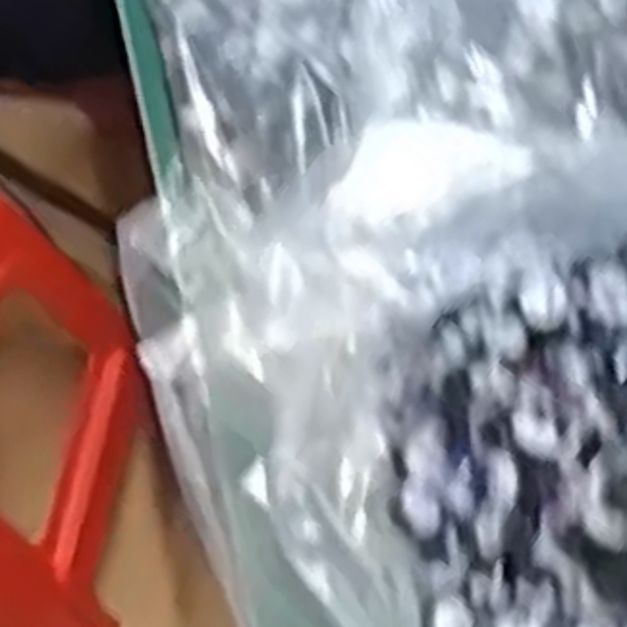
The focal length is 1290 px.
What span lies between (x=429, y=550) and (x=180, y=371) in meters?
0.154

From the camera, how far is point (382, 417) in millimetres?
648

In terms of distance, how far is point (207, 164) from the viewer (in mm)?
736

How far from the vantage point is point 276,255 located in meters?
0.554

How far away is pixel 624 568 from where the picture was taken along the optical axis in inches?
22.75

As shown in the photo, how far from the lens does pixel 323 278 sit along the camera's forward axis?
55.2 centimetres

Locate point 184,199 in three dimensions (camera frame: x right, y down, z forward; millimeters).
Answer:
(-75, -67, 766)

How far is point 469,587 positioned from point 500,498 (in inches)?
2.07

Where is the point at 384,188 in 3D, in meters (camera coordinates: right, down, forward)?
(0.030, -0.053, 0.546)

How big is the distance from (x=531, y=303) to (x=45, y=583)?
82.1 centimetres

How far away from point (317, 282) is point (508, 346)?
10.7 cm

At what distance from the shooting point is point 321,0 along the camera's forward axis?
0.736 metres

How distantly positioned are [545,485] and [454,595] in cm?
6.8

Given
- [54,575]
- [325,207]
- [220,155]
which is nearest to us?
[325,207]

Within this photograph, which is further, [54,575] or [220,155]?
[54,575]

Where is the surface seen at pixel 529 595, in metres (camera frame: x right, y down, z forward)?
(0.099, 0.127, 0.599)

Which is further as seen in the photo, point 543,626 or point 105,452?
point 105,452

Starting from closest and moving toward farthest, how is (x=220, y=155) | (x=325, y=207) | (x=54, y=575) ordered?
1. (x=325, y=207)
2. (x=220, y=155)
3. (x=54, y=575)

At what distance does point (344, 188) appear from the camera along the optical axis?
54.9 cm

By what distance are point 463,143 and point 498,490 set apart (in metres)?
0.160

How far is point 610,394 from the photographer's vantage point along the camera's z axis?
58.6 cm

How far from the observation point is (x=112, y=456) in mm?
1369

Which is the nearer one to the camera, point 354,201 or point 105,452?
point 354,201
